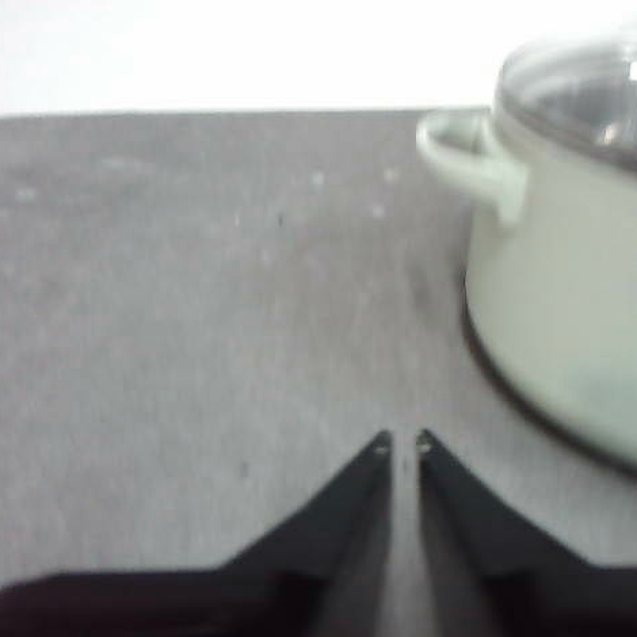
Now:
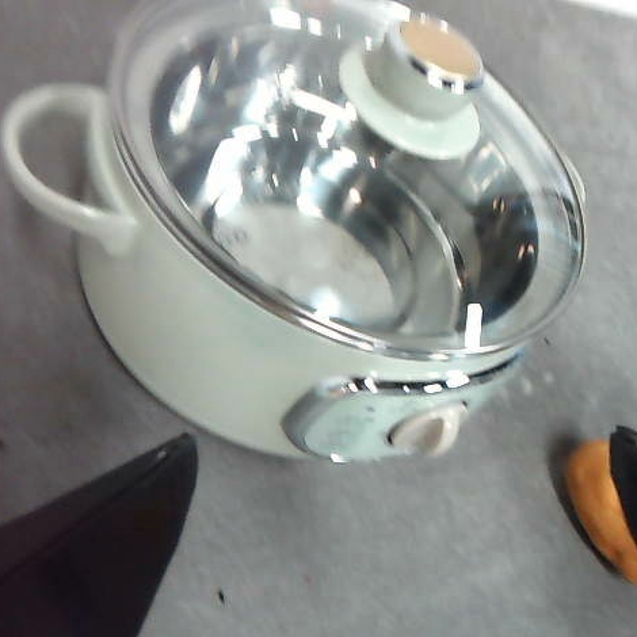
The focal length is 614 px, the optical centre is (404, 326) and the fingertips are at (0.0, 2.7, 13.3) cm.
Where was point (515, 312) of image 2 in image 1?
out of view
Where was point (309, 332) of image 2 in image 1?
out of view
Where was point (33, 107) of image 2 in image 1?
[437, 123]
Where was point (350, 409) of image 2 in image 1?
out of view
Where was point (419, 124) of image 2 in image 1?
out of view
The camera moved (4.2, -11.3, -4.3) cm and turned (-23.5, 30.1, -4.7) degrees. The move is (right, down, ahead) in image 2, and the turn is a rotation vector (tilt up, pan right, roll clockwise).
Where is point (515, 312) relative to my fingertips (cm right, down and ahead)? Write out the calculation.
Same point in image 1: out of view, so can't triangulate
Estimated depth ≈ 28.2 cm
Right of the camera = (x - centre x) · depth / focal length = (515 - 404) · 28.2 / 614 = 5.1 cm
Down from the camera = (y - centre y) · depth / focal length = (312 - 326) · 28.2 / 614 = -0.6 cm
From the fingertips = (right, down, depth) - fingertips = (5.1, -0.6, 28.2) - (0.0, 2.7, 13.3) = (5.1, -3.3, 14.9) cm
Between the fingers? no
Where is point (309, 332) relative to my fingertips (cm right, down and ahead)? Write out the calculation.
Same point in image 1: out of view, so can't triangulate
Estimated depth ≈ 23.1 cm
Right of the camera = (x - centre x) · depth / focal length = (309 - 404) · 23.1 / 614 = -3.6 cm
Down from the camera = (y - centre y) · depth / focal length = (332 - 326) · 23.1 / 614 = 0.2 cm
From the fingertips = (right, down, depth) - fingertips = (-3.6, 0.2, 23.1) - (0.0, 2.7, 13.3) = (-3.6, -2.5, 9.8) cm
Between the fingers? no
